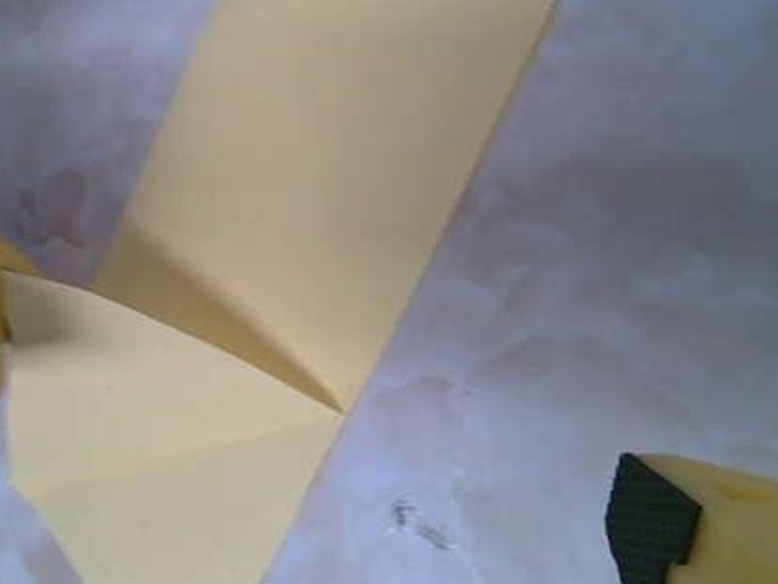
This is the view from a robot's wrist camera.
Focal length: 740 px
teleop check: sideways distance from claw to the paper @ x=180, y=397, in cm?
It comes to 2.9 cm left.

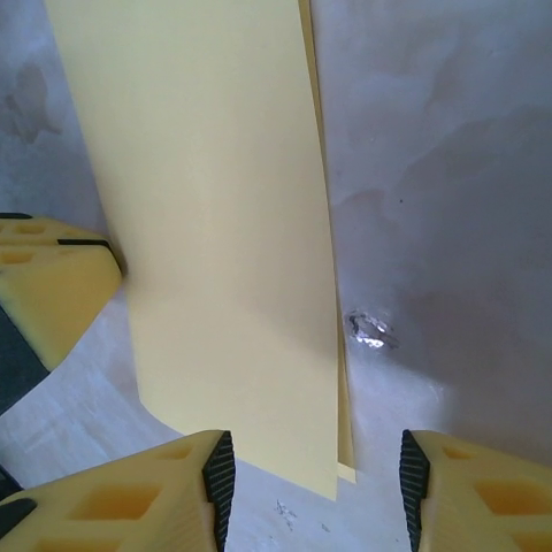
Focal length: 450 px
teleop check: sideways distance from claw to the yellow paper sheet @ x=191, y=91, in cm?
It comes to 3.2 cm left.

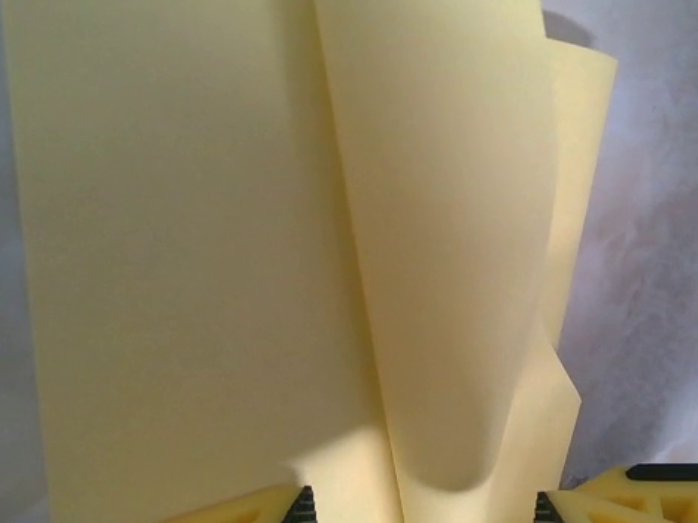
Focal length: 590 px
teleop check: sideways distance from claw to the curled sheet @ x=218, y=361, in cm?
It comes to 2.7 cm left.

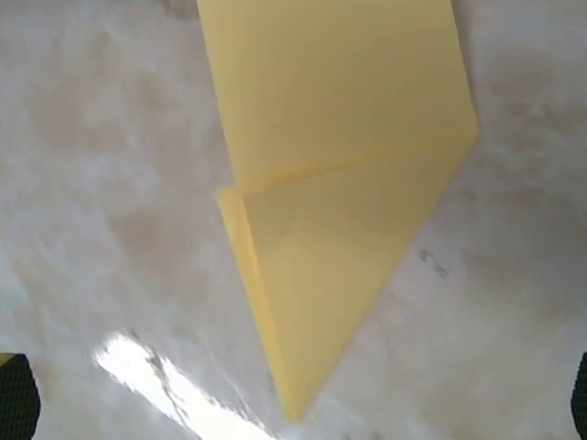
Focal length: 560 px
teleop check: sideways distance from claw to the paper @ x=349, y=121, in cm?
It comes to 1.7 cm right.

